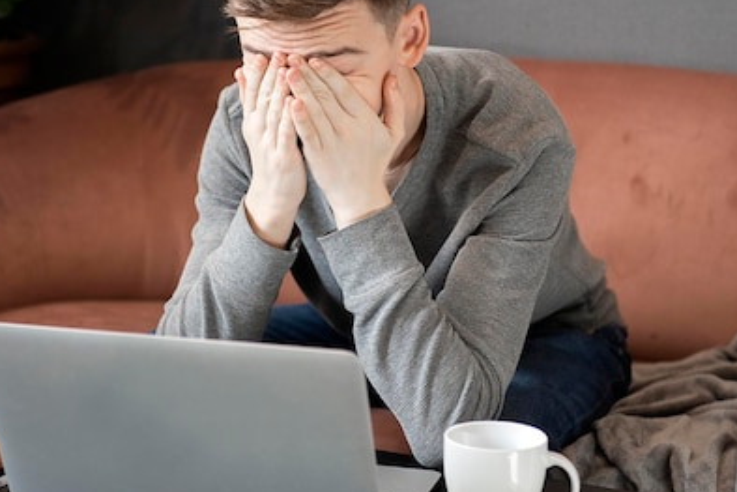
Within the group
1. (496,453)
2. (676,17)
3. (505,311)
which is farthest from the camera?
(676,17)

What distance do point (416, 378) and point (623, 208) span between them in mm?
912

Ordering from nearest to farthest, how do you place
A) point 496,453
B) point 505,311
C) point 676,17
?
point 496,453 → point 505,311 → point 676,17

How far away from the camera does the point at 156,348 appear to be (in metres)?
1.27

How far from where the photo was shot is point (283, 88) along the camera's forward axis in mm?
1610

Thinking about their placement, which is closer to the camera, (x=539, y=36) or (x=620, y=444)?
(x=620, y=444)

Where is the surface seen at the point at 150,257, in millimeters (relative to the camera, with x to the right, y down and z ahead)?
(-349, 18, 2646)

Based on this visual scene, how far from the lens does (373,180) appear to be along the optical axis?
1627mm

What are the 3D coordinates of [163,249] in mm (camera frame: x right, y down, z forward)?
(-327, 6, 2645)

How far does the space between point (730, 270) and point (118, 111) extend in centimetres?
103

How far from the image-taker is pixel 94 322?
243 centimetres

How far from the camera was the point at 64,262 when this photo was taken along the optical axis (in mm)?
2610

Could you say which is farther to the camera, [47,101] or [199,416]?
[47,101]

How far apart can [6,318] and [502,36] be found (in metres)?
0.96

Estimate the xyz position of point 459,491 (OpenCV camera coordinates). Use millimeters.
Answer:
(70, 189, 1283)

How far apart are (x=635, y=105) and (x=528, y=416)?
82 cm

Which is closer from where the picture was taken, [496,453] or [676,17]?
[496,453]

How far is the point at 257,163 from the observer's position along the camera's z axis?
167 cm

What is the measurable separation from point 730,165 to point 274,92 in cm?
98

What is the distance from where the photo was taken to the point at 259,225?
170 centimetres

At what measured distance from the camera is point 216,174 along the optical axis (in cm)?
186

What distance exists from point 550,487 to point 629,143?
1.10 metres

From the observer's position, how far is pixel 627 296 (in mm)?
2407
